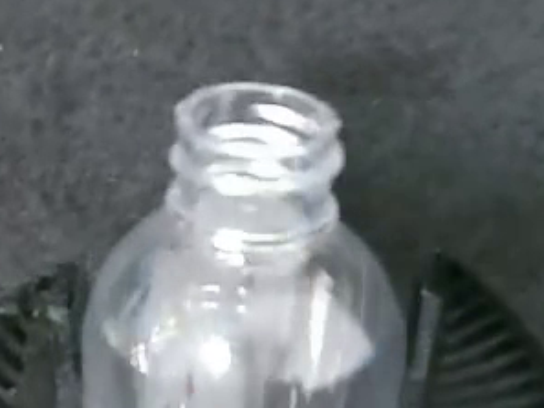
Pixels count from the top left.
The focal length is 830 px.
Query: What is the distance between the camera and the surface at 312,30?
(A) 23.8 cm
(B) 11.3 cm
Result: (B)
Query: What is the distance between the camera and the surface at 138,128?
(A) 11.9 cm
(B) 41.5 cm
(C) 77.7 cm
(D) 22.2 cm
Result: (A)
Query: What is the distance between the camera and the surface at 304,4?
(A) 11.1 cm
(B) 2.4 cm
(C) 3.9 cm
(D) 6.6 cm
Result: (A)
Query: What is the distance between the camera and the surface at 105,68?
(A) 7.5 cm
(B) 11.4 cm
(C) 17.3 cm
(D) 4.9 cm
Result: (B)
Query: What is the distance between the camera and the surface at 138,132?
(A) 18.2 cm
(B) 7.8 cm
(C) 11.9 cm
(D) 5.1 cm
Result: (C)
